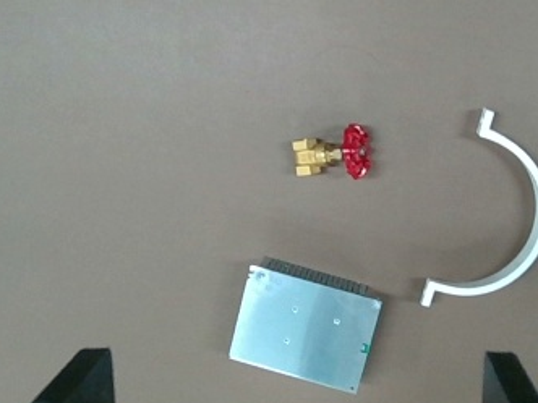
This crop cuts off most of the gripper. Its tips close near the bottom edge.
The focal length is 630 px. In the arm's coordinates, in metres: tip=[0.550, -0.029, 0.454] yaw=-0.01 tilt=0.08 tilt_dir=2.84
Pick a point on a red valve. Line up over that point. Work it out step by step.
Red valve: at (336, 152)
Where the gripper would land: (363, 181)
Error right in the image ≈ -0.025 m
Error up in the image ≈ 0.030 m
Image right, in the arm's axes = (cos(yaw), sin(yaw)) = (cos(-0.01), sin(-0.01)) = (1.000, -0.010)
Image up, in the arm's axes = (-sin(yaw), cos(yaw)) = (0.010, 1.000)
Move = error right × image right + error up × image up = -0.025 × (1.000, -0.010) + 0.030 × (0.010, 1.000) = (-0.025, 0.030) m
Goal = tip + move = (0.550, -0.029) + (-0.025, 0.030) = (0.525, 0.001) m
Length of the move = √((-0.025)² + 0.030²) = 0.039 m
Lined up already (within 0.02 m)? 0.039 ≥ 0.02, so no
